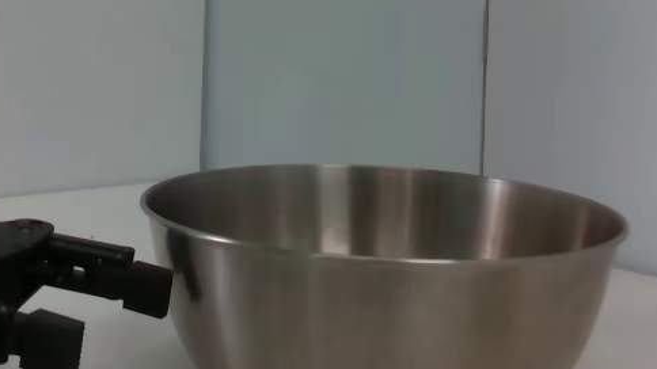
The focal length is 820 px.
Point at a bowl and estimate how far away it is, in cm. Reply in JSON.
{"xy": [331, 282], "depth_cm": 28.6}
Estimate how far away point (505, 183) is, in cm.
42.8
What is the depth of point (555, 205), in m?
0.40
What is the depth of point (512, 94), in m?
0.70
